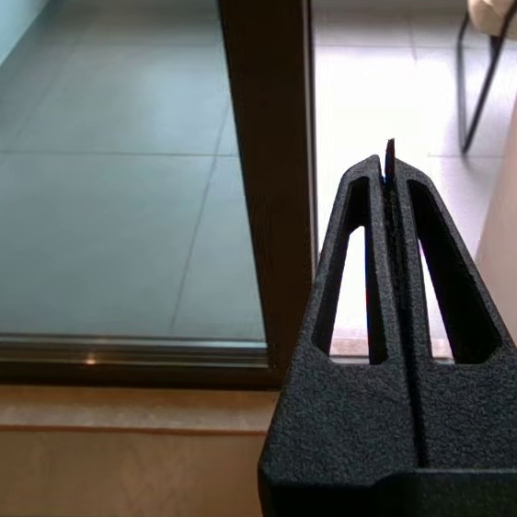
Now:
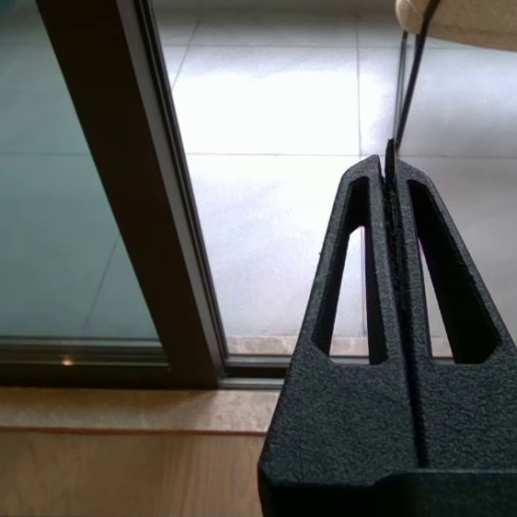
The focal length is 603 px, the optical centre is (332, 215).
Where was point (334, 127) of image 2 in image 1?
[398, 127]
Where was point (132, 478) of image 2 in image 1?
[239, 479]
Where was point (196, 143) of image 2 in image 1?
hidden
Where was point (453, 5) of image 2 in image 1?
out of view
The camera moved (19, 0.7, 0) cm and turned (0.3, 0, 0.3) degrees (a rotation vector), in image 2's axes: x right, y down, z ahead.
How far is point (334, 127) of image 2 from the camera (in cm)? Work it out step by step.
In image 1: (398, 127)
Lens distortion: small
Without the rotation = (398, 127) rotated by (-0.3, 0, -0.3) degrees = (397, 130)
Disparity in x = 397 − 334 = 63 px
Pixels from centre = 397 − 332 = 65 px
Depth = (focal length × move right − pixels from centre × move ahead) ÷ disparity = (603 × 19 − 65 × 0) ÷ 63 = (11457 − 0) ÷ 63 = 11457 ÷ 63 = 181.9 cm
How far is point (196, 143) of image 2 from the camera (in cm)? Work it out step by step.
In image 1: hidden, so can't triangulate
Estimated depth ≈ 173.5 cm
